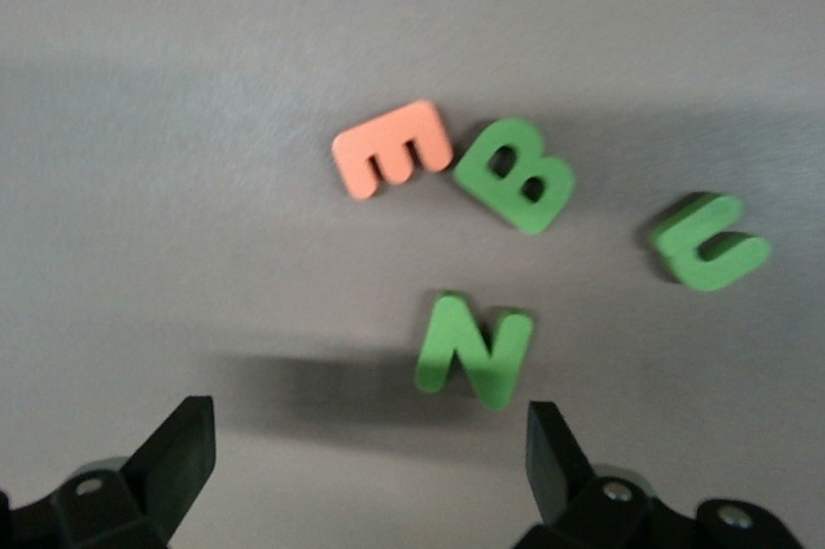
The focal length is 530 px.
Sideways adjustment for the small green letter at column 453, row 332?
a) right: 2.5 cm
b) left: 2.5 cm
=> a
